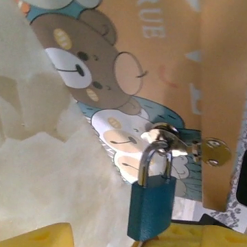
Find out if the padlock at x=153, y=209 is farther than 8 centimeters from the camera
Yes.
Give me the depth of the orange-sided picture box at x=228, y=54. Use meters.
About 0.071 meters.
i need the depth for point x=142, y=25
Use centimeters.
About 7.7 centimeters.
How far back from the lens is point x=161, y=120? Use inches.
About 4.4 inches.
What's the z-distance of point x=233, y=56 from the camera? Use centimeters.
About 7.1 centimeters.
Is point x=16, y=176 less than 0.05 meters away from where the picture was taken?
No.
